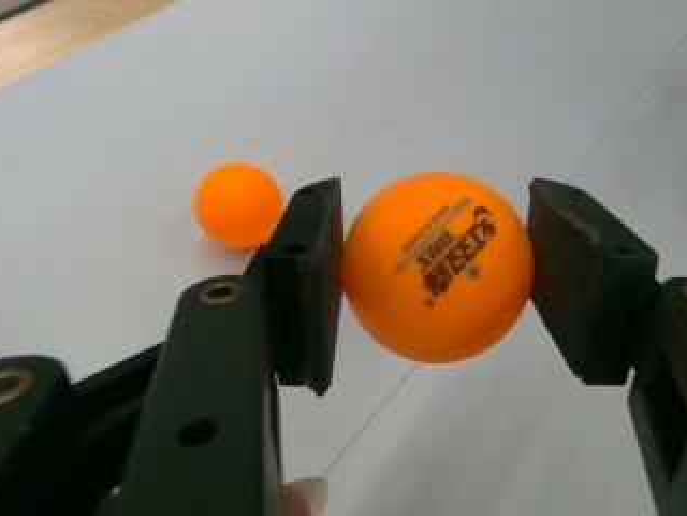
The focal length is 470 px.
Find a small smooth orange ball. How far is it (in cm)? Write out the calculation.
Location: (239, 196)
Endpoints: (239, 164), (239, 246)
Size in the image = 246 - 164 = 82 px
Actual size ≈ 3.7 cm
Depth = focal length * actual size / size in the image = 470 * 3.7 / 82 = 21.2 cm
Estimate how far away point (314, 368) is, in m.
0.088
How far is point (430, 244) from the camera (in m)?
0.100
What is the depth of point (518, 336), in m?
0.216
